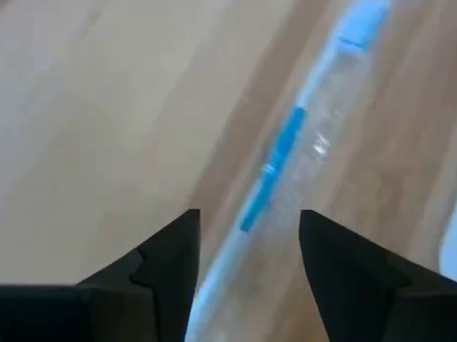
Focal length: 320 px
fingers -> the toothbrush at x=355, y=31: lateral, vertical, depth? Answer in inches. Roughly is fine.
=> right: 2, then up: 3, then forward: 3
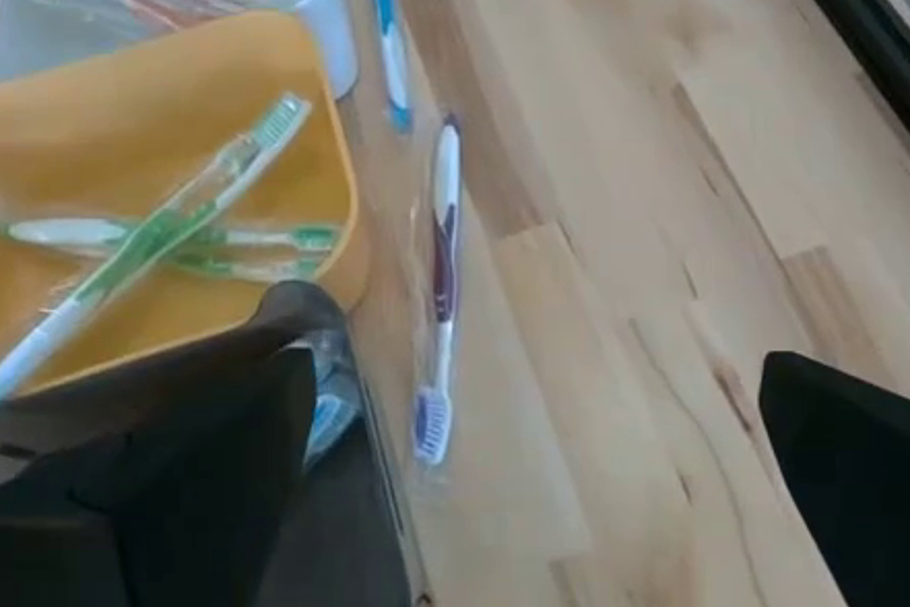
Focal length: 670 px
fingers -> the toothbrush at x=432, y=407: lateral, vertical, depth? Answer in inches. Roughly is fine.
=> left: 1, then down: 4, then forward: 7
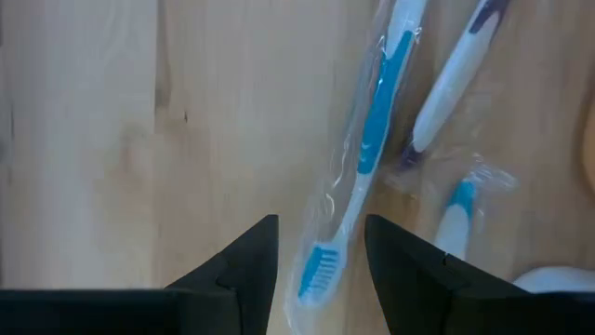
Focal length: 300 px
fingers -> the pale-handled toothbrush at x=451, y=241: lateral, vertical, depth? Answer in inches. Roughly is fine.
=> right: 2, then down: 1, then forward: 1
